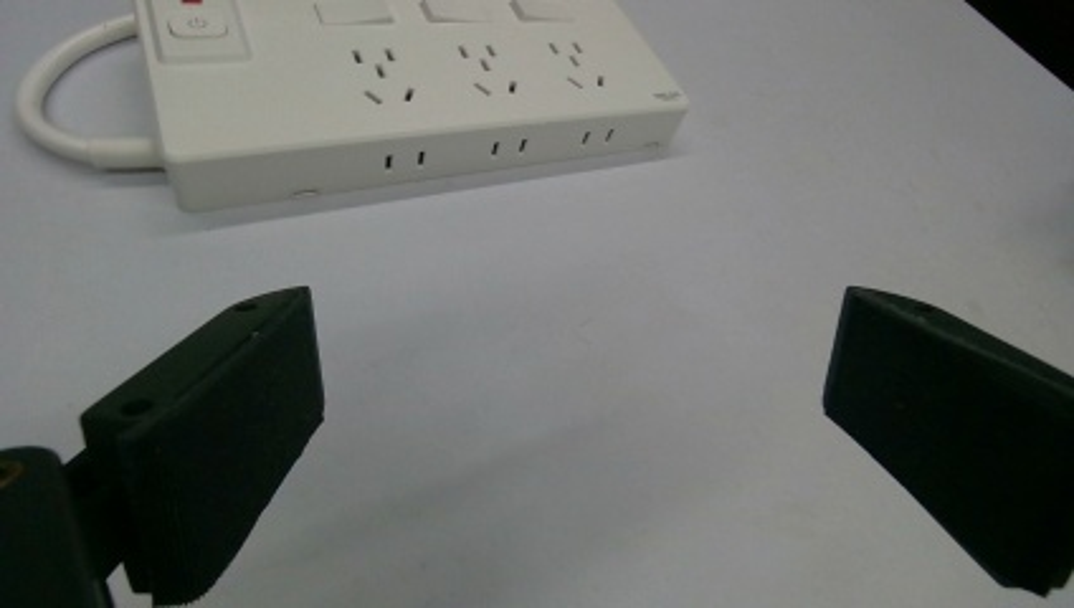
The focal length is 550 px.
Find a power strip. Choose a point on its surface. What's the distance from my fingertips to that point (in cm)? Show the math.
Where the fingertips would meet: pixel (586, 314), depth: about 11.2 cm
Power strip: pixel (325, 95), depth: about 19.7 cm
Forward = object depth - fingertip depth = 19.7 - 11.2 = 8.5 cm
Right of the fingertips: about -8.6 cm
Down from the fingertips: about -7.7 cm
Total distance = sqrt(forward^2 + right^2 + down^2) = sqrt(8.5^2 + (-8.6)^2 + (-7.7)^2) = 14.3 cm
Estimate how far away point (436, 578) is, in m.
0.149
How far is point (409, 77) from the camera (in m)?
0.213
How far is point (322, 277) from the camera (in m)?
0.186
